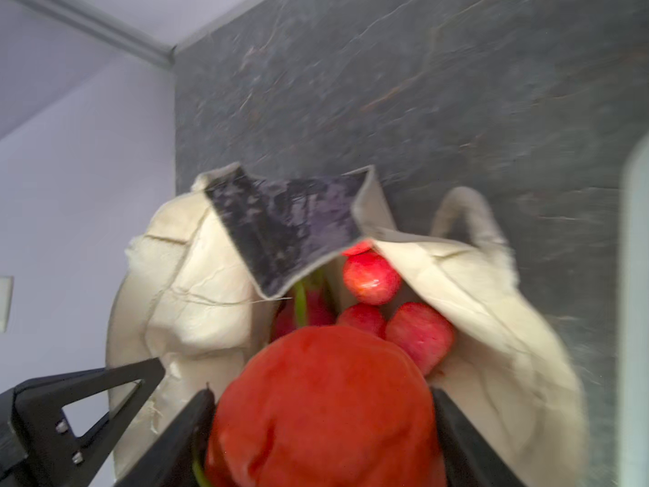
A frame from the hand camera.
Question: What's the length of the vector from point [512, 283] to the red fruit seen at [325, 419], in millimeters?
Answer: about 145 mm

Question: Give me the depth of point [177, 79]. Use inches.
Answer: about 22.7 in

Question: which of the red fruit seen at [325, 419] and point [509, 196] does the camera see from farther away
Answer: point [509, 196]

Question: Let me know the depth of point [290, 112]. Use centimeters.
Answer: about 42.7 cm

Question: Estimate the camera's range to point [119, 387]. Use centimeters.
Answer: about 22.0 cm

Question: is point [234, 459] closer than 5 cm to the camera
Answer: no

